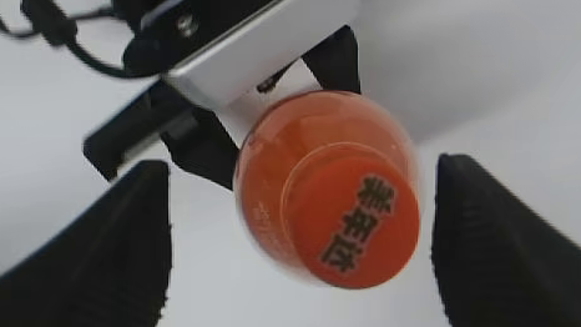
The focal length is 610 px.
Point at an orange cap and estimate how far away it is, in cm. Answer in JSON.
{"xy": [353, 219], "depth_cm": 13.2}
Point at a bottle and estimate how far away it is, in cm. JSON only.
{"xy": [326, 190], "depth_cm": 13.3}
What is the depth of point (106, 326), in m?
0.084
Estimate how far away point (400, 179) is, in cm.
13.6
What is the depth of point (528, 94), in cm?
38.1
